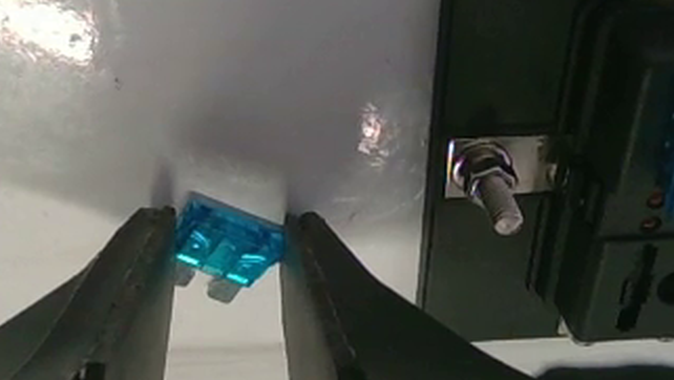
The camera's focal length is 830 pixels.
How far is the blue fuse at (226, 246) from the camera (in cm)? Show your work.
Actual span ≈ 1.3 cm
Edges: (216, 275), (240, 212)
Apparent span = sqrt((240 - 216)^2 + (275 - 212)^2) = 67 px
Distance from the camera = focal length * actual span / apparent span = 830 * 1.3 / 67 = 16.1 cm
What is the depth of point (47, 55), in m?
0.130
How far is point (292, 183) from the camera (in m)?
0.144
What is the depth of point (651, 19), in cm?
11.5
